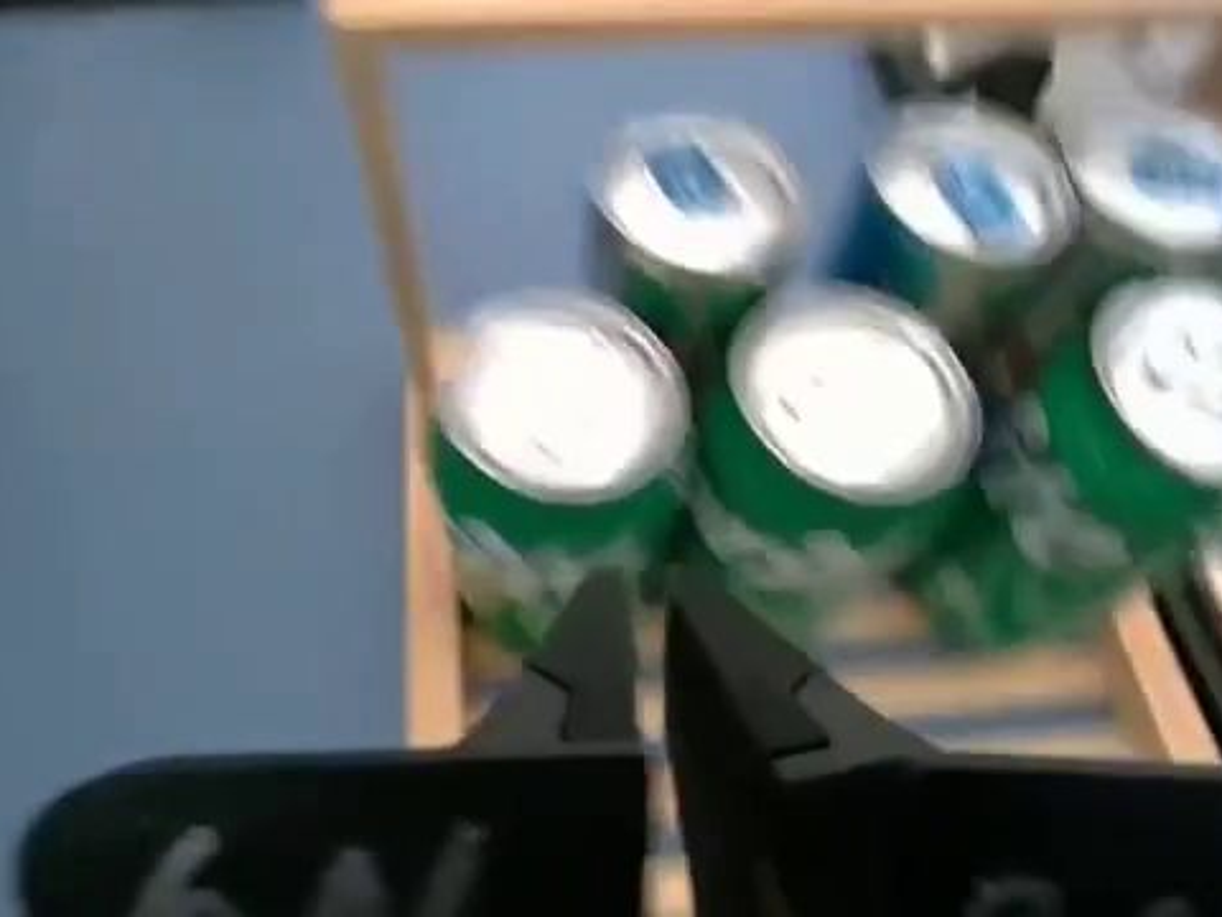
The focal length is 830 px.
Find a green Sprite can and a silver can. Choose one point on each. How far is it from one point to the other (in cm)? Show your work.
Green Sprite can: at (1164, 436), depth ≈ 17.2 cm
Silver can: at (966, 205), depth ≈ 19.6 cm
Gap in the image plane ≈ 6.4 cm
Depth gap = 19.6 - 17.2 = 2.4 cm
Distance = sqrt(gap in the image plane^2 + depth gap^2) = sqrt(6.4^2 + 2.4^2) = 6.8 cm
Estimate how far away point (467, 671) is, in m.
0.265
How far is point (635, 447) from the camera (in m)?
0.171
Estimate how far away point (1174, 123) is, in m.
0.208
